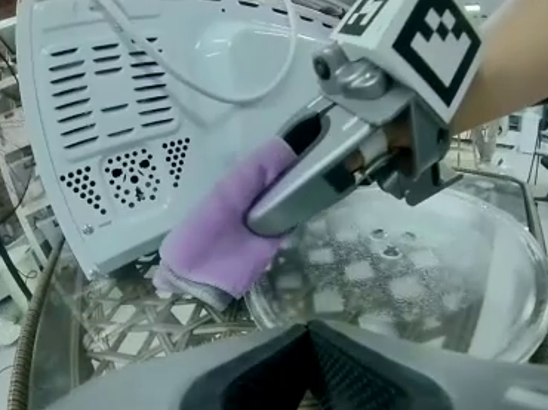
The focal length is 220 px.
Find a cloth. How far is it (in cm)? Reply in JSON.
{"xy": [212, 259], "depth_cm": 14.1}
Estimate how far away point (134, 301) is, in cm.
16.6
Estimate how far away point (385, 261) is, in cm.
18.7
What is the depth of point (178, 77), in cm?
14.5
